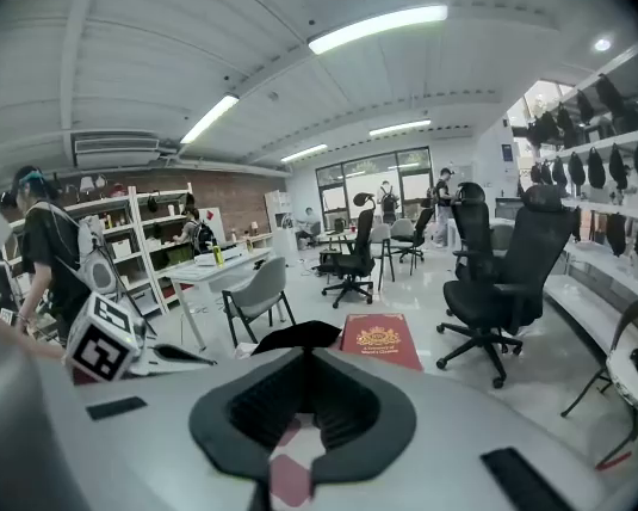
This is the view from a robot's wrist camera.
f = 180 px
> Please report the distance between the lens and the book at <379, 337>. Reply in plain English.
The depth of the book at <379, 337> is 0.42 m.
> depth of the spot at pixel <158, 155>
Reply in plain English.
In camera coordinates, the spot at pixel <158, 155> has a depth of 2.14 m.
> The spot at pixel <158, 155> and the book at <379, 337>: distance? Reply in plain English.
A straight line from the spot at pixel <158, 155> to the book at <379, 337> would be 3.82 m long.
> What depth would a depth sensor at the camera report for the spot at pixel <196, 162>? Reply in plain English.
The distance from the camera to the spot at pixel <196, 162> is 2.89 m.
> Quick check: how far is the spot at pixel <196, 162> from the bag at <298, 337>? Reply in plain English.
The Euclidean distance from the spot at pixel <196, 162> to the bag at <298, 337> measures 3.94 m.
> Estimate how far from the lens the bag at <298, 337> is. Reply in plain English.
The camera sees the bag at <298, 337> at a depth of 0.51 m.
